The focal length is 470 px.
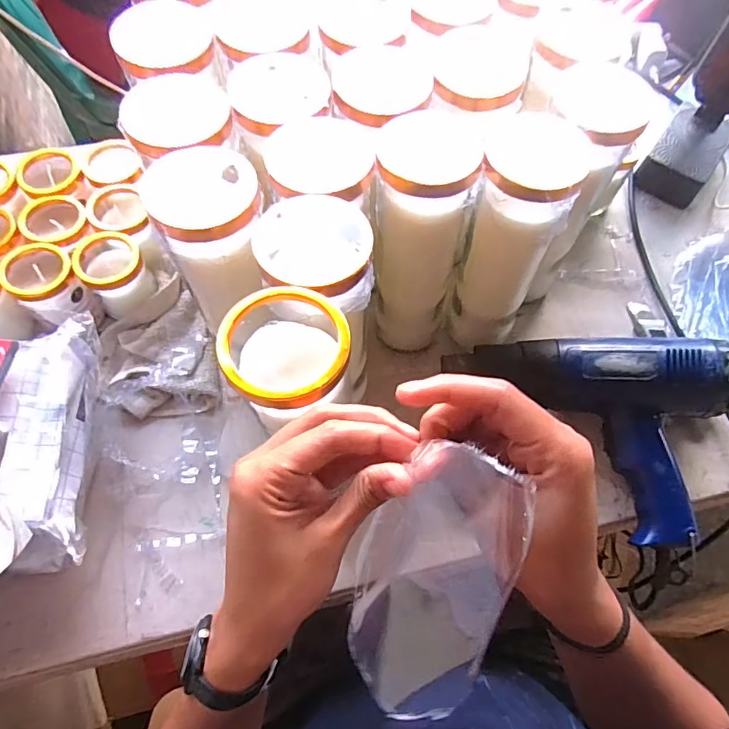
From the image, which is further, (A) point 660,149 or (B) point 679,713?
(A) point 660,149

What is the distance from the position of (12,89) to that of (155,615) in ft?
4.840

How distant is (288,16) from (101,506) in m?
0.439

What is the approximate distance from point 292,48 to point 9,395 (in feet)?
1.138

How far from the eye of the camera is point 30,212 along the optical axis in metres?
0.493

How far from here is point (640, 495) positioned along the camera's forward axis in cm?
39.9

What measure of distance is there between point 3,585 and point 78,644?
0.283 ft

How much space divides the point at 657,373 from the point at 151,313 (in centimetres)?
48.8

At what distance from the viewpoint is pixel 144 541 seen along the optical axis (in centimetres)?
40.1

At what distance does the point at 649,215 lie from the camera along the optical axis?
0.602 metres

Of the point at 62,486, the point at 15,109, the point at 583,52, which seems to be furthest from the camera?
the point at 15,109

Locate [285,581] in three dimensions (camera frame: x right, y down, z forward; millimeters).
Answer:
(-36, 102, 204)

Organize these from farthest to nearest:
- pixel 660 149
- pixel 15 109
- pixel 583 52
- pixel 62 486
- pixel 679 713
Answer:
pixel 15 109
pixel 660 149
pixel 583 52
pixel 62 486
pixel 679 713

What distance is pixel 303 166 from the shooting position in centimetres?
33.8

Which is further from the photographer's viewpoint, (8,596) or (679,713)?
(8,596)

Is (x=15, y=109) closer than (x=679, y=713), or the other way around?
(x=679, y=713)

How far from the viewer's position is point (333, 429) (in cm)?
21.5

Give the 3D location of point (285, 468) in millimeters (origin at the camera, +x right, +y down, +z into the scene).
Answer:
(-36, 50, 208)

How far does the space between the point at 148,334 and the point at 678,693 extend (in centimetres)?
53.8

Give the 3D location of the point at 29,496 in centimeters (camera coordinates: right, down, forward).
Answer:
(-24.8, 10.3, 34.4)

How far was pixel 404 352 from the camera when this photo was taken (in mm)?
508

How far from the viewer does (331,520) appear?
210 millimetres

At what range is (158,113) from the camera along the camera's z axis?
35.8 cm
